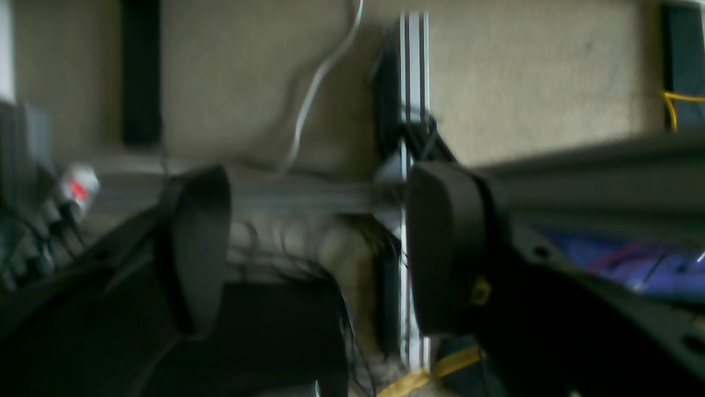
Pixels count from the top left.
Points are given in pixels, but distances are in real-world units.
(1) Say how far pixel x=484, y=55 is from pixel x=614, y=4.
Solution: The distance is about 16.6 cm.
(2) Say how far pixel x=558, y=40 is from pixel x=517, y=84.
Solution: The distance is about 7.2 cm.
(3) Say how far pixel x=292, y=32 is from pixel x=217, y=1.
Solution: The distance is about 9.8 cm.
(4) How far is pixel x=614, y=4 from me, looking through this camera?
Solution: About 50.7 cm.
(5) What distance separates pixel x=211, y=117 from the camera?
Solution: Somewhere near 48.5 cm.
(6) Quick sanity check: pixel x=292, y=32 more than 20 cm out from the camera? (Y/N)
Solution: Y
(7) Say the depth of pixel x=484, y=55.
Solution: Approximately 50.2 cm.
